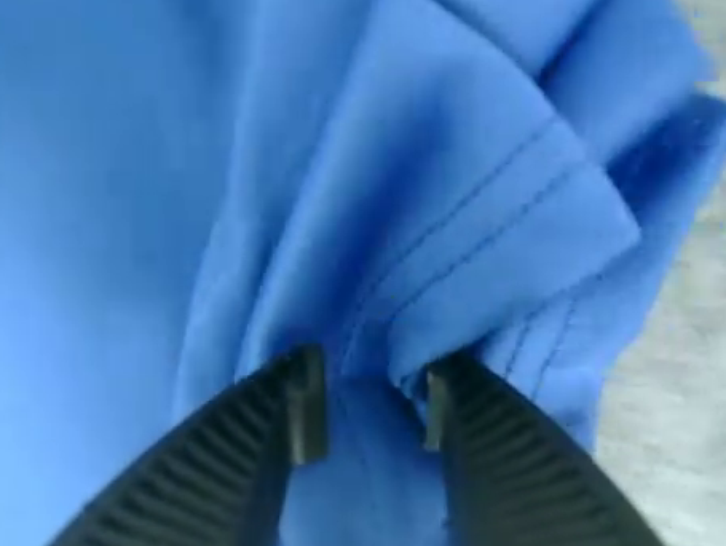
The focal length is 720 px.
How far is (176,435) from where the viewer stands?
0.337ft

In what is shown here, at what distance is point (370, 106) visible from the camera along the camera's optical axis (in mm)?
119

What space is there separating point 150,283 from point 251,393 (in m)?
0.035

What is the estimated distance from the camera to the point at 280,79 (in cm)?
12.4

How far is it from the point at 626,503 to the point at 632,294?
46mm

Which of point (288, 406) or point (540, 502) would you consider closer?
point (540, 502)

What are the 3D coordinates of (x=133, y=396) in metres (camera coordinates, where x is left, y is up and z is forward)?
(0.045, -0.024, 0.142)

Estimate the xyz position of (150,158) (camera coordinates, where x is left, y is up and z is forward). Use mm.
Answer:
(38, 21, 129)

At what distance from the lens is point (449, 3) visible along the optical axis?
0.375 ft

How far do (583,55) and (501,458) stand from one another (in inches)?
2.51

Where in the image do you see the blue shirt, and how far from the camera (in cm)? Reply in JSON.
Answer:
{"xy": [490, 184], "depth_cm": 12.0}

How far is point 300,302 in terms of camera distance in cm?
13.0

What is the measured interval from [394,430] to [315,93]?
0.207 feet

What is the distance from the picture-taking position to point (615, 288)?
12.4cm

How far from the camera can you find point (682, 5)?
0.383 ft

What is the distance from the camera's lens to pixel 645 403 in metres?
0.138

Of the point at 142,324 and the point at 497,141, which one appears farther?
the point at 142,324

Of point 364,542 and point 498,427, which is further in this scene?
point 364,542
